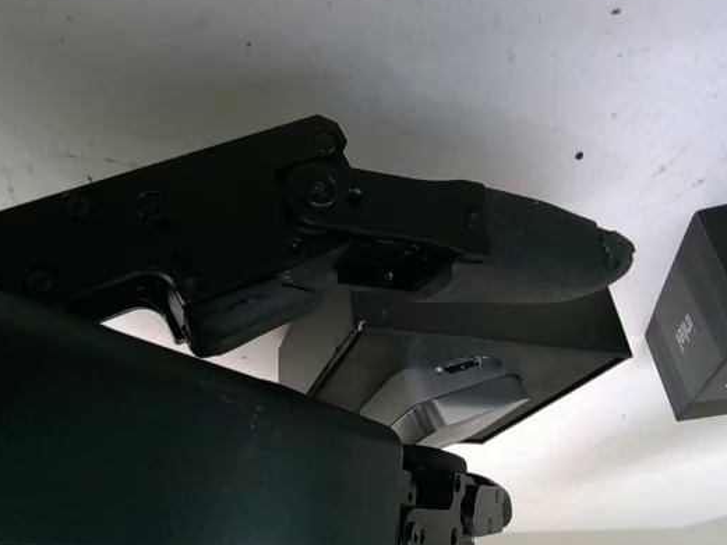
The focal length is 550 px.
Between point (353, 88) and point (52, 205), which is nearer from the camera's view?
point (52, 205)

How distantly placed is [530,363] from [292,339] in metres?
0.085

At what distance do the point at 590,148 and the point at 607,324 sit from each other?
0.054 meters

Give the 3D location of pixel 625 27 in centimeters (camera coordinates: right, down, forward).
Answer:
(5.4, -5.1, 11.5)

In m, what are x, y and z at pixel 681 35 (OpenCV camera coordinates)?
(0.067, -0.050, 0.117)

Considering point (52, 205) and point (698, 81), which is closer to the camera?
point (52, 205)

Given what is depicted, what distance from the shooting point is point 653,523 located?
2.345ft

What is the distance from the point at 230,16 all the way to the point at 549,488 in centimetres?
50.6

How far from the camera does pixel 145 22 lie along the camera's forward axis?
0.351 feet

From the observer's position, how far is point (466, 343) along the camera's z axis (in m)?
0.147

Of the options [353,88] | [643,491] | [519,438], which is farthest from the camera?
[643,491]

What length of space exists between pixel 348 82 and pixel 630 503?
2.059ft

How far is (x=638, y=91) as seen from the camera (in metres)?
0.129

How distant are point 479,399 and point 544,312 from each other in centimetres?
3.1

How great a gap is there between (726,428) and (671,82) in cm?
34.1

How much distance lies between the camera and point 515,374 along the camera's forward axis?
16.6 centimetres

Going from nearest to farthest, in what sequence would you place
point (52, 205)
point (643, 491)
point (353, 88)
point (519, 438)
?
point (52, 205)
point (353, 88)
point (519, 438)
point (643, 491)

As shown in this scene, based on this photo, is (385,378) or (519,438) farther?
(519,438)

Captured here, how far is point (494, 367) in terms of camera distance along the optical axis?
0.519 feet

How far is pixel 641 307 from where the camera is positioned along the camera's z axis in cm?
21.8

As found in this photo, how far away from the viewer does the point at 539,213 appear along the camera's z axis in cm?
9.3

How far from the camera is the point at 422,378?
15.2cm

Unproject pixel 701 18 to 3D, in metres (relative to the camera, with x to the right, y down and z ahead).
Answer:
(0.070, -0.052, 0.115)
